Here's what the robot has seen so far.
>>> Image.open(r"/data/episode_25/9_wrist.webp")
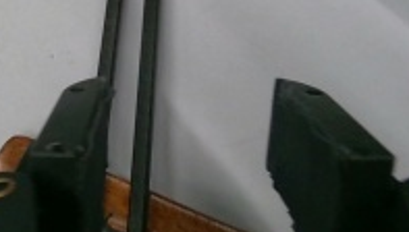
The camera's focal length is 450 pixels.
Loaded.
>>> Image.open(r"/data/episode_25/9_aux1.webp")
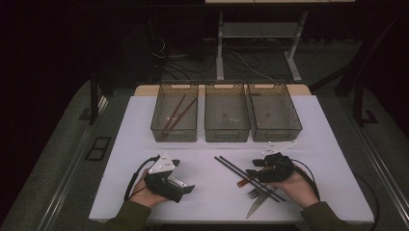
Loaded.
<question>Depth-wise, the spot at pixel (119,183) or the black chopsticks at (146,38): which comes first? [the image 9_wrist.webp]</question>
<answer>spot at pixel (119,183)</answer>
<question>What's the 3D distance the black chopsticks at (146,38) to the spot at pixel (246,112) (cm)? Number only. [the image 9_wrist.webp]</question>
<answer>4.1</answer>
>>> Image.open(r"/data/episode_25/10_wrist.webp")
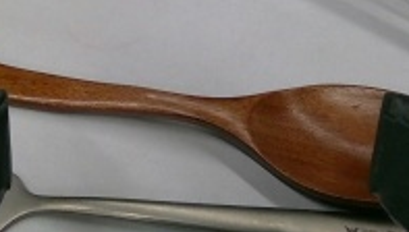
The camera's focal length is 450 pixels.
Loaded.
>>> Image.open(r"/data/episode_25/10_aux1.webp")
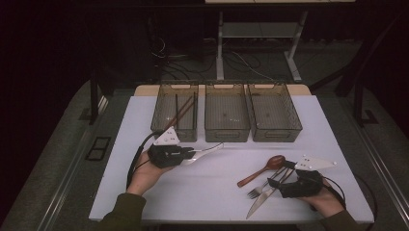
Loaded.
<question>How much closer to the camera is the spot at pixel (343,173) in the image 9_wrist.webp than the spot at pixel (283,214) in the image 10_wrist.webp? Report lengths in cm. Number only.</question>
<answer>6.1</answer>
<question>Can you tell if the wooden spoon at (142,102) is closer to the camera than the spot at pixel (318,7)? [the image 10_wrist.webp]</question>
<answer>Yes</answer>
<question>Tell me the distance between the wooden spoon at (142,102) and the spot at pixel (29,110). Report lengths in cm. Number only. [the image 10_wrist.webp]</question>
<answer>4.2</answer>
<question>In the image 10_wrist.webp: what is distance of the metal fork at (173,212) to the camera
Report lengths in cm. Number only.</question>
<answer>13.2</answer>
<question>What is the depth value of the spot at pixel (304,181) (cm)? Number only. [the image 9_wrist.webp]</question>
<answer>8.6</answer>
